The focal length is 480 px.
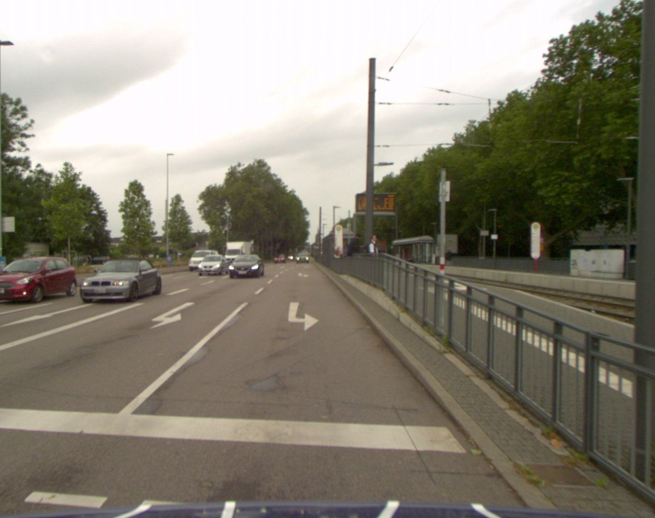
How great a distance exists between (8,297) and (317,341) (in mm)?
10569

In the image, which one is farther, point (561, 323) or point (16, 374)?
point (561, 323)

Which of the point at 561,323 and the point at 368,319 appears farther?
the point at 368,319

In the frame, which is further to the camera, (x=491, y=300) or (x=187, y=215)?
(x=187, y=215)

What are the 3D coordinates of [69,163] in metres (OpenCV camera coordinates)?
(-18.09, -6.63, 30.73)

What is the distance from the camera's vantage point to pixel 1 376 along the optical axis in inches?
232

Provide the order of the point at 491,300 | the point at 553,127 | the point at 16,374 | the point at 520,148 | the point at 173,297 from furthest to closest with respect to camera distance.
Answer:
the point at 520,148 > the point at 553,127 > the point at 173,297 > the point at 491,300 > the point at 16,374

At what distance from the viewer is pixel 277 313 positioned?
13147 mm

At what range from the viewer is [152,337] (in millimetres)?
8941

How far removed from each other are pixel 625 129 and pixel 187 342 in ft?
115

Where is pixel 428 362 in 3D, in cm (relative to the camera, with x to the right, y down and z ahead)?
(131, 145, 715)

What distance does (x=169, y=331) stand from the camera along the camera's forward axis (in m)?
9.76

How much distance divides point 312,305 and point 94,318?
643cm

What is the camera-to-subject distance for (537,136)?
45636mm

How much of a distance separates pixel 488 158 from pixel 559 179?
21405mm

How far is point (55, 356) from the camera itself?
7135 mm

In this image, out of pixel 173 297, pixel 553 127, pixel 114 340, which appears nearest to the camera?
pixel 114 340

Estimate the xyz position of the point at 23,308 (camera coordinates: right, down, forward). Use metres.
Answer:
(-9.54, 1.56, 13.48)

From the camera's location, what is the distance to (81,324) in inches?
408

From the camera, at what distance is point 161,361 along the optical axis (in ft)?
23.1

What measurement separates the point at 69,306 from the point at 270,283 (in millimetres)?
12725

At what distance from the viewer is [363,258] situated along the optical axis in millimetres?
16735

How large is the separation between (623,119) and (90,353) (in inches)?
1708
